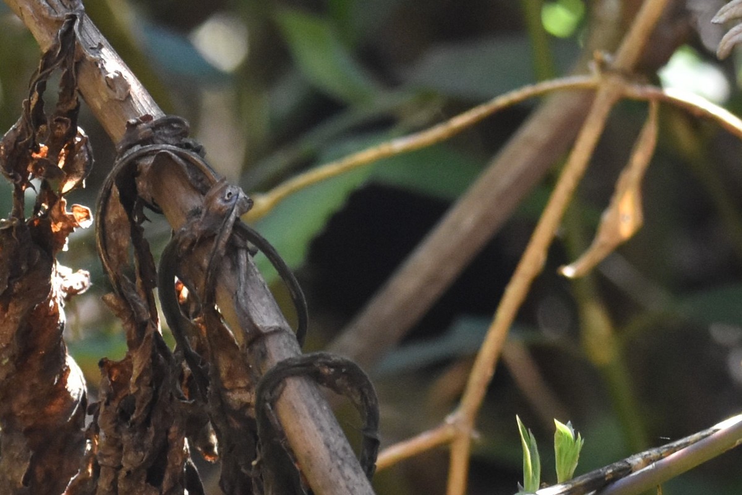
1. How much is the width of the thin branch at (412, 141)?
0.4 cm
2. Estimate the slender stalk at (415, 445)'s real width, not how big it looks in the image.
0.5 cm
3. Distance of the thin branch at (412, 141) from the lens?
42.0 cm
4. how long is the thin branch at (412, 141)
11.0 cm
